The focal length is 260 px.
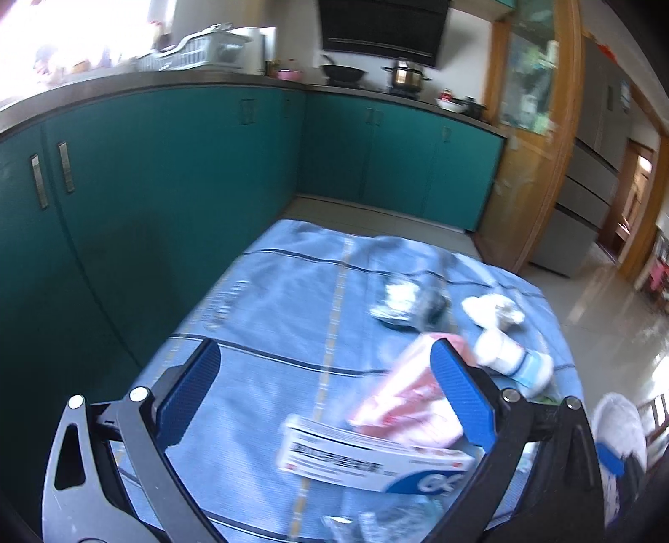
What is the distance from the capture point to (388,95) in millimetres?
1250

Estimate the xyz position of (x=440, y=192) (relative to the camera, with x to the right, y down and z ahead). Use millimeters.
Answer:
(695, -517, 1543)

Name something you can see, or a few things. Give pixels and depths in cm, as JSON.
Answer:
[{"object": "blue cloth", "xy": [267, 301], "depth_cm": 29.7}]

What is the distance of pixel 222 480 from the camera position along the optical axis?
0.445 feet

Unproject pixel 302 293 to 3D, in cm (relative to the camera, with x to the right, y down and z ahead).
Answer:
(-4.0, 2.7, 31.6)

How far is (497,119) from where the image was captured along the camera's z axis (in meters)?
1.345

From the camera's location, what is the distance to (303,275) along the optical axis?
340mm

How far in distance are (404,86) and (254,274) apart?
1.693m

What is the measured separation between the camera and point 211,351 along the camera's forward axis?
0.319ft

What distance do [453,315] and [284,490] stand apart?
11.11 inches

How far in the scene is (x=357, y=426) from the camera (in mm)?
162

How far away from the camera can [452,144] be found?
4.403 ft

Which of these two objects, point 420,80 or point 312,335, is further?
point 420,80

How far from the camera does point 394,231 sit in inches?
60.23

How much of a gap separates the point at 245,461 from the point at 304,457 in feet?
0.189

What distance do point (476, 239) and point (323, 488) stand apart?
179.1cm

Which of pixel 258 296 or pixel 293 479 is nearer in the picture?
pixel 293 479

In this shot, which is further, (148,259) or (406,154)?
(406,154)
